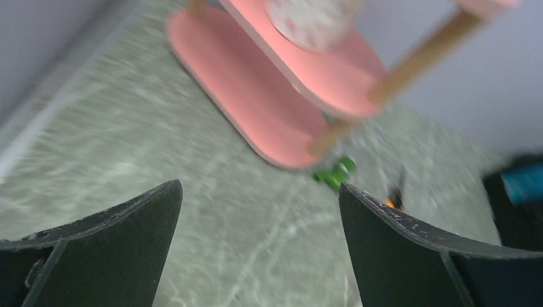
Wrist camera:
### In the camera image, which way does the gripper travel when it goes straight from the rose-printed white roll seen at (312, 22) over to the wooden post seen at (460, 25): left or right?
right

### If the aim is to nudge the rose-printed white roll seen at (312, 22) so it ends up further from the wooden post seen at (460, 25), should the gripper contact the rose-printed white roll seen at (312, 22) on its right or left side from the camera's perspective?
right

